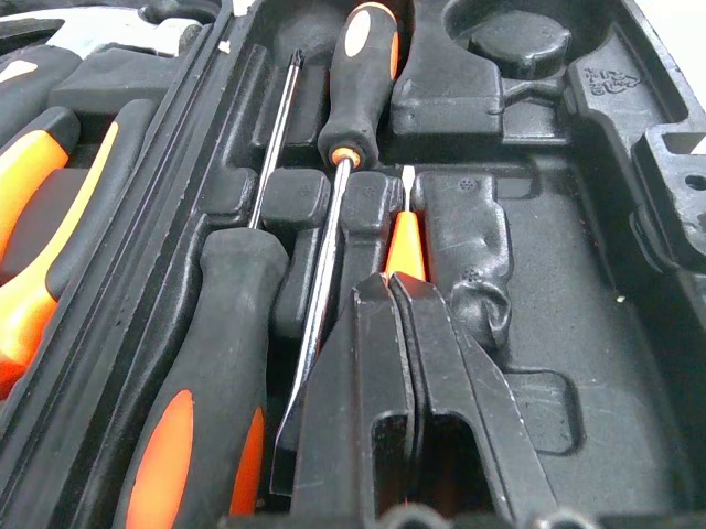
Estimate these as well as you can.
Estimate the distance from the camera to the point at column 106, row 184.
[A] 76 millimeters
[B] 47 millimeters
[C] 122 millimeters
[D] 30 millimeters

C

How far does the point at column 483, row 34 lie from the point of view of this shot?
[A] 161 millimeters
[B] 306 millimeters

A

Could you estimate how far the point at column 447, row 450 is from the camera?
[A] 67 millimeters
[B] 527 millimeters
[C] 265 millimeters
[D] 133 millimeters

A

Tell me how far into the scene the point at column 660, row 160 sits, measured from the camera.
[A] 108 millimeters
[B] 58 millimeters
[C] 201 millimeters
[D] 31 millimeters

A

